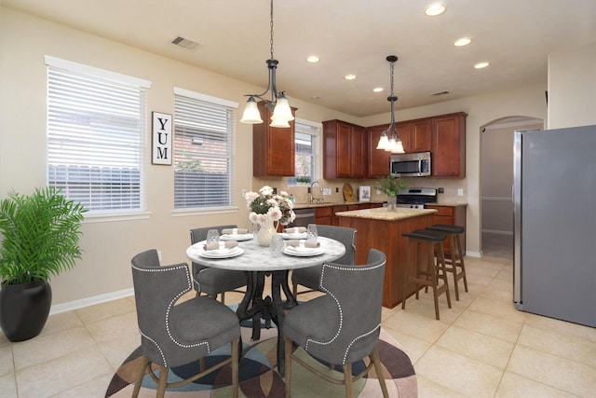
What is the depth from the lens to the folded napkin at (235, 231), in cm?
257.3
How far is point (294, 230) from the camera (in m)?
2.524
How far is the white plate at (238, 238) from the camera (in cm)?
241.7
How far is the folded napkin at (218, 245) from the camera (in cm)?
194.5
